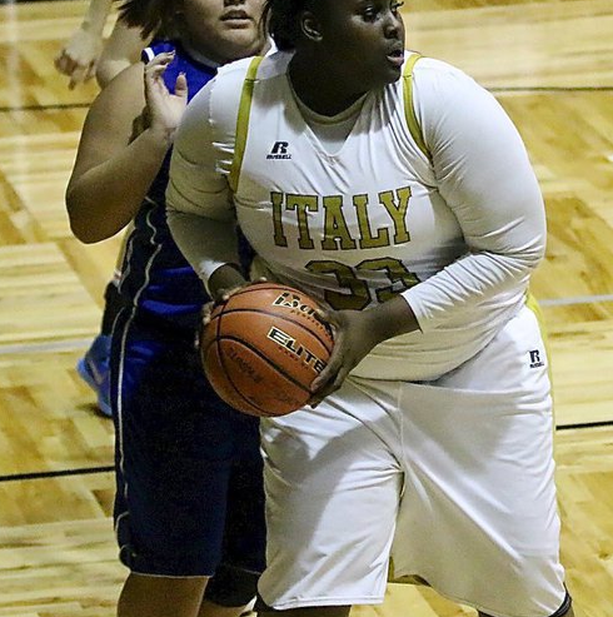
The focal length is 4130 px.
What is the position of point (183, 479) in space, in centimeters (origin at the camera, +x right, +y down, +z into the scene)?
(-17, 24, 579)

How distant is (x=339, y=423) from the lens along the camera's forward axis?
551 cm

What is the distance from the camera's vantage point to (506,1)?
1564cm

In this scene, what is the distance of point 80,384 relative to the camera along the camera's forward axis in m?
9.62

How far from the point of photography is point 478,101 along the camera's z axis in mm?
5221

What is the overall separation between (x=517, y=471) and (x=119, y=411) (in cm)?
64

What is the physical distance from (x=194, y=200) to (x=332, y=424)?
0.36 m

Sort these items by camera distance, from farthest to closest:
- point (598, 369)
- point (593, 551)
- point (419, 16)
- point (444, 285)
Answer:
point (419, 16), point (598, 369), point (593, 551), point (444, 285)

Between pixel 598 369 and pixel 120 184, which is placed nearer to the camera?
pixel 120 184

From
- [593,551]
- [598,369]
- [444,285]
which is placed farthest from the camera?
[598,369]

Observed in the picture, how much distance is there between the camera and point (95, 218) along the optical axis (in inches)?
225

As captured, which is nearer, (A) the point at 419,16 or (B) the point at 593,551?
(B) the point at 593,551

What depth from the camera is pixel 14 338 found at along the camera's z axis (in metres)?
10.2

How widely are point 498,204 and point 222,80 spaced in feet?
1.42

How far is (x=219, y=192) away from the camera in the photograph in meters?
5.51

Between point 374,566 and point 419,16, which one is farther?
point 419,16

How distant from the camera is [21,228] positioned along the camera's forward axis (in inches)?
455

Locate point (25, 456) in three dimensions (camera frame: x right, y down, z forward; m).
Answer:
(-0.61, 0.32, 8.91)

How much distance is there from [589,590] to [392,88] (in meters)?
2.50

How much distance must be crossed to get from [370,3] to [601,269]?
5.62 meters

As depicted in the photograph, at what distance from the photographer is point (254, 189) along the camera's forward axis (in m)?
5.36

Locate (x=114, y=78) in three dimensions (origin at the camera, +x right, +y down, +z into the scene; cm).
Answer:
(-27, -33, 590)

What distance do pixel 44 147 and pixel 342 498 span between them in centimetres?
741
